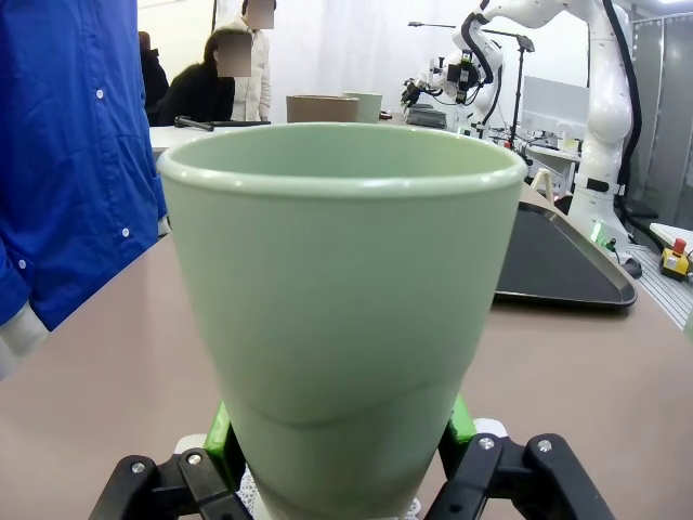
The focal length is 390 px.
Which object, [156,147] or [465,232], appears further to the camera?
[156,147]

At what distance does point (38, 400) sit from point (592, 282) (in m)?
0.482

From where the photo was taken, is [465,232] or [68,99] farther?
[68,99]

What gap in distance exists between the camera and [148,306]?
0.276 m

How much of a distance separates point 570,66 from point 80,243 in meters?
3.266

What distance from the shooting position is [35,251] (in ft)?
1.342

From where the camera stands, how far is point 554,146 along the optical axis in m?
2.150

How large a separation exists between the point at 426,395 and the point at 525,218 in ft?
1.831

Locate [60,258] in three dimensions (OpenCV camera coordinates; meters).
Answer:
(-0.379, -0.013, 0.437)

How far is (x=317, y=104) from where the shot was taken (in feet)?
1.418

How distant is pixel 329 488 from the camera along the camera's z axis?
0.094 meters

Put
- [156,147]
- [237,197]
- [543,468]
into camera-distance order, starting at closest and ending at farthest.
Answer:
1. [237,197]
2. [543,468]
3. [156,147]

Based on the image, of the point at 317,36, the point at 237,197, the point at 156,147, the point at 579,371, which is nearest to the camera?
the point at 237,197

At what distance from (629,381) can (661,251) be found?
0.984m

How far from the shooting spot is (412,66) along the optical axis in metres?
2.684

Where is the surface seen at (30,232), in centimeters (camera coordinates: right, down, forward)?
(-40.7, -4.6, 40.1)

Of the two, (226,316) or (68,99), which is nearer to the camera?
(226,316)

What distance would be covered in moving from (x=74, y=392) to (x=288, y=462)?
172 millimetres

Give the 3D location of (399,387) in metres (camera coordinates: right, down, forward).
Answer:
(0.011, 0.024, 0.075)

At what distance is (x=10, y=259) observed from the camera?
0.383 m

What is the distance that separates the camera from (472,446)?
0.095m

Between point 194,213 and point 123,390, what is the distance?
7.19 inches

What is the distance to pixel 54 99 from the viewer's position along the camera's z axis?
37.1 centimetres
